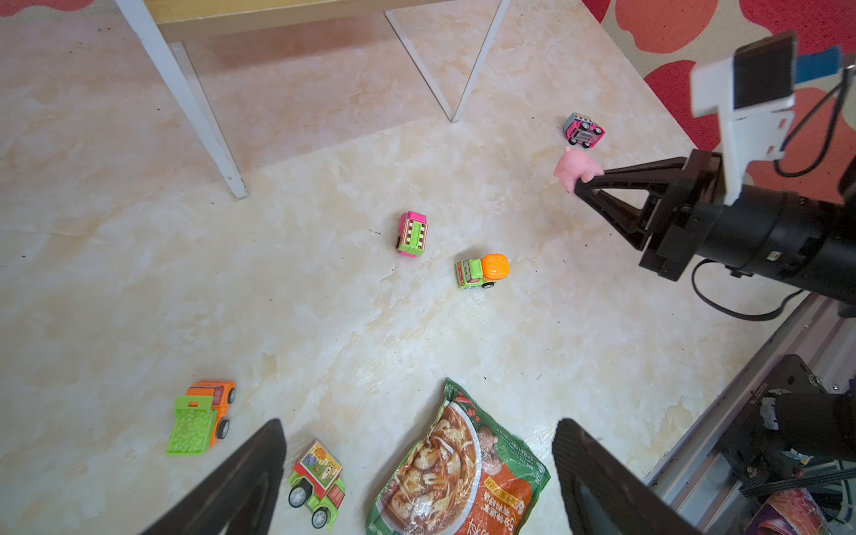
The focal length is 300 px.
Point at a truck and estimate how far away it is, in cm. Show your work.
Pixel: (316, 483)
Opposite edges: (295, 464), (340, 506)
Apparent size = √((340 − 295)² + (506 − 464)²) = 62 px
Physical size ≈ 4.5 cm
Distance = focal length × physical size ÷ apparent size = 300 × 4.5 ÷ 62 = 21.8 cm
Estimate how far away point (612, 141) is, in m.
0.481
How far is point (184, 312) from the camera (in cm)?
26.8
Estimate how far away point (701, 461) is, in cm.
33.6
